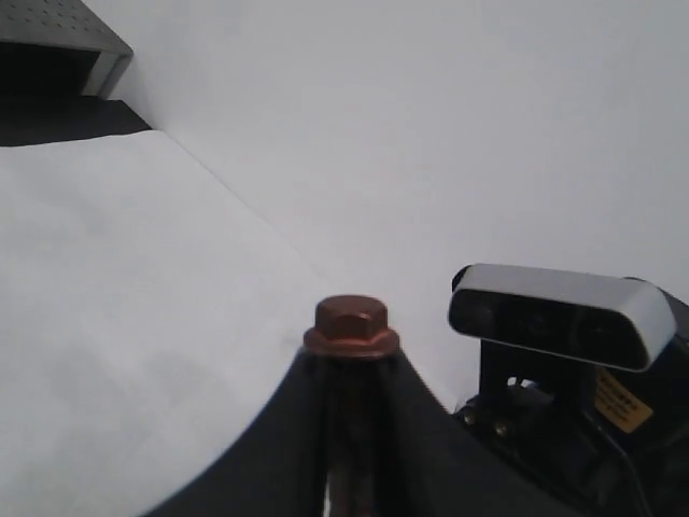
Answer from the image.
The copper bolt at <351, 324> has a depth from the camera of 4.4 in.
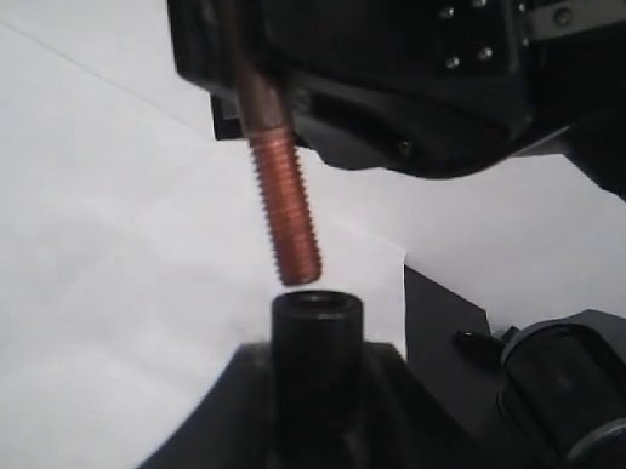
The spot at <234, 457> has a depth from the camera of 3.1 in.
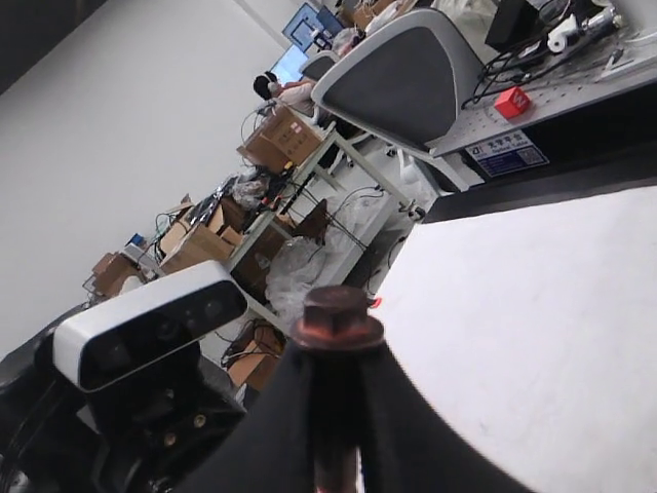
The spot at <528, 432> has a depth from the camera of 16.1 in.
